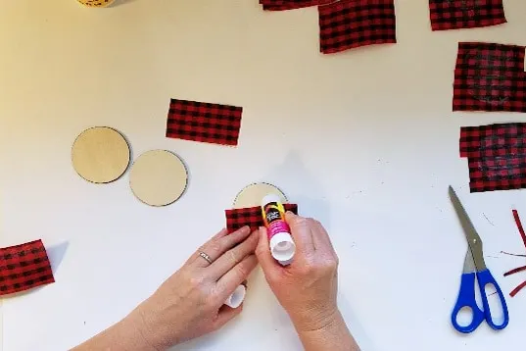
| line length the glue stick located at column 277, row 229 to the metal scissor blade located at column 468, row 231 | 0.9 feet |
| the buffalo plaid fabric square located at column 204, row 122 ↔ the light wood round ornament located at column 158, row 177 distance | 0.3 feet |
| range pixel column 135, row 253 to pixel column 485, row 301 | 1.6 feet |
